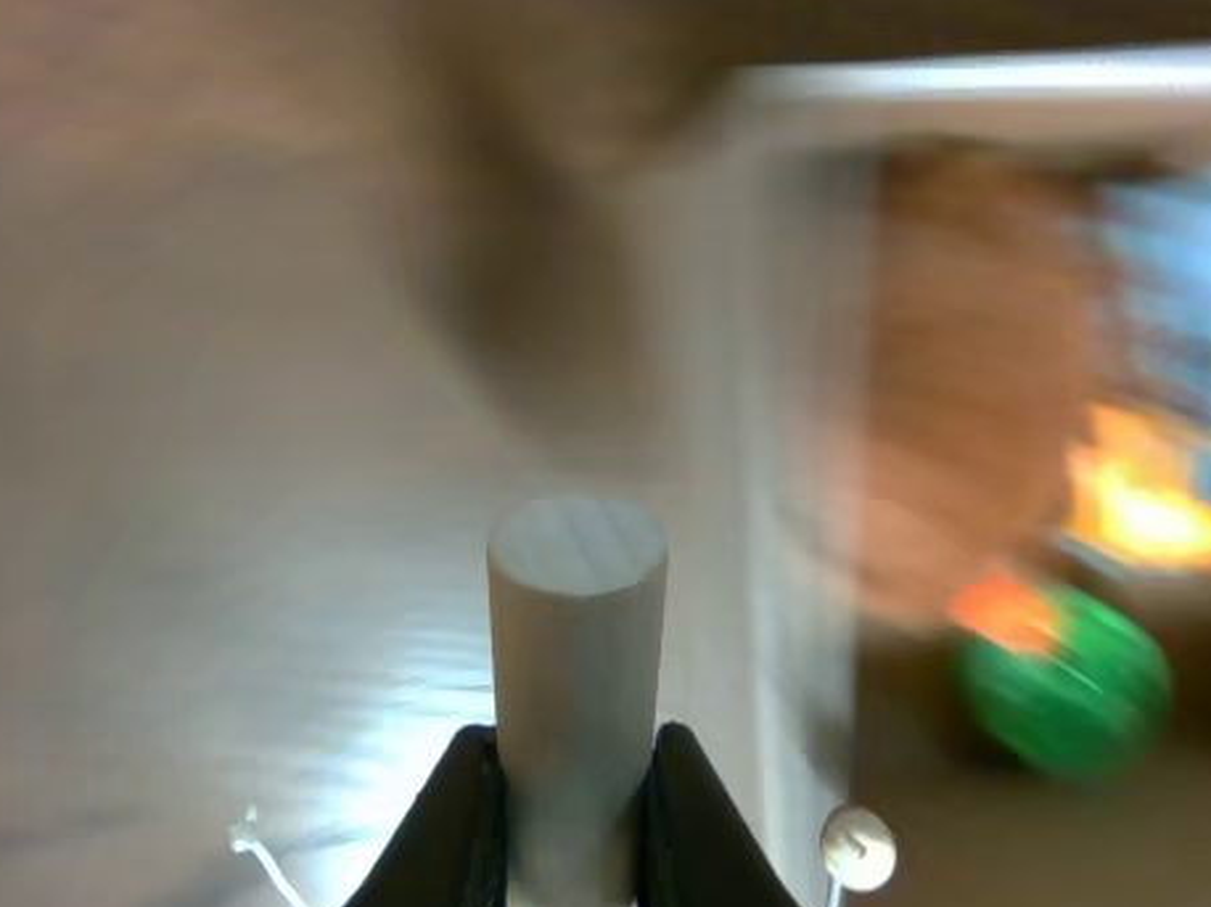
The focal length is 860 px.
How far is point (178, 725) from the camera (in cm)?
24.6
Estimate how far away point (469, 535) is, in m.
0.250
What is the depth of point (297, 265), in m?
0.233
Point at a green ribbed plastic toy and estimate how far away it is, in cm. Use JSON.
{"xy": [1072, 704], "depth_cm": 24.6}
